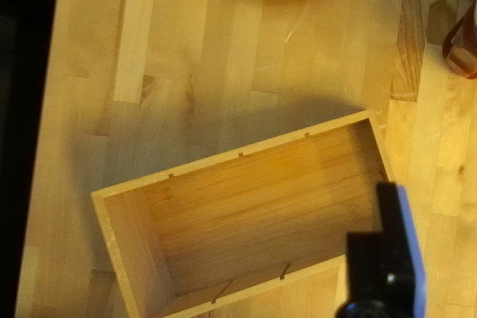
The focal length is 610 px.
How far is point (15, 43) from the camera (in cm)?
81.4
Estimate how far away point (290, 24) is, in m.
0.620
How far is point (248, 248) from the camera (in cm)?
61.3
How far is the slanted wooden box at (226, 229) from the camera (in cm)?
57.2
